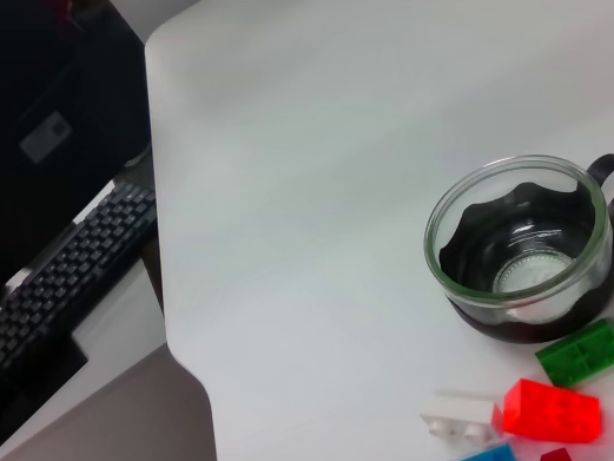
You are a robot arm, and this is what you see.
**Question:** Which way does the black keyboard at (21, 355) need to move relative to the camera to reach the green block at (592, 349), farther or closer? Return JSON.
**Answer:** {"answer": "closer"}

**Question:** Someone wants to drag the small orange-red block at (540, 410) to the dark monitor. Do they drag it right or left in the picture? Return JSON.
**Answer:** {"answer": "left"}

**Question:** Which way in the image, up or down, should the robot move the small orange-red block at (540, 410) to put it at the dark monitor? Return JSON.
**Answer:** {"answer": "up"}

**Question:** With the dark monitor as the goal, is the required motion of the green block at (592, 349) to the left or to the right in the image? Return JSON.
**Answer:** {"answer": "left"}

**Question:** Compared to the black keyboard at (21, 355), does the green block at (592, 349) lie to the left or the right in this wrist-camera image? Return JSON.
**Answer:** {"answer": "right"}

